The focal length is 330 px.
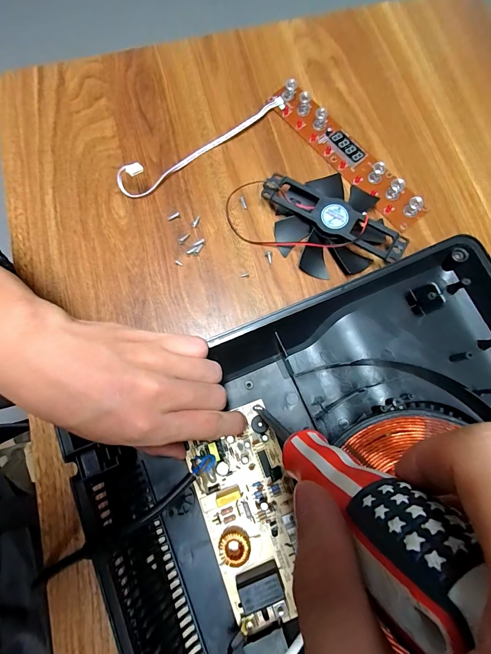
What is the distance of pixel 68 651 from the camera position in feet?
0.777

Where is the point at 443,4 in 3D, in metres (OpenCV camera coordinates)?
(0.240, -0.391, 0.397)

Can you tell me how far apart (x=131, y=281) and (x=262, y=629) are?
0.943ft

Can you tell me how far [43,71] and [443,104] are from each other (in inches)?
17.70

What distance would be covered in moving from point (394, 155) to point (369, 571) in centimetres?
38.3

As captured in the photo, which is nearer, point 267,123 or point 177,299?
point 177,299

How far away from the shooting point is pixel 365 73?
37.5 cm

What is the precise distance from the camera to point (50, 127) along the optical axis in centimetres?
35.0

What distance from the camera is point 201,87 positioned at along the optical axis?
14.39 inches

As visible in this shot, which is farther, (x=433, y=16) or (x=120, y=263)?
(x=433, y=16)

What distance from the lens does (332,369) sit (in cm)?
26.7

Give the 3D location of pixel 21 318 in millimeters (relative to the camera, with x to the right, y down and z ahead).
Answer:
(-129, -5, 188)

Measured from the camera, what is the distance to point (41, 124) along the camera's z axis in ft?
1.150

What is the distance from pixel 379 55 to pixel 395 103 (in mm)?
66

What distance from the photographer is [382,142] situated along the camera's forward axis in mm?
352

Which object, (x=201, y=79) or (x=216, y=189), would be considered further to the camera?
(x=201, y=79)

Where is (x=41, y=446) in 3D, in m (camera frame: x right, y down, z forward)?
(-0.171, 0.100, 0.273)

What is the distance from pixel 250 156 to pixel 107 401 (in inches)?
11.29

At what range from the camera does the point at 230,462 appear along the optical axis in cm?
24.7

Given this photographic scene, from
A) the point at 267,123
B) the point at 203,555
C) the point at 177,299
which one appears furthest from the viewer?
the point at 267,123

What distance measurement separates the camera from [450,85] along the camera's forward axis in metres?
0.376

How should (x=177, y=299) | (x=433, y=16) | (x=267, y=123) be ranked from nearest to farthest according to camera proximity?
(x=177, y=299)
(x=267, y=123)
(x=433, y=16)

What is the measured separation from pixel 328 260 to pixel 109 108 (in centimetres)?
29.0
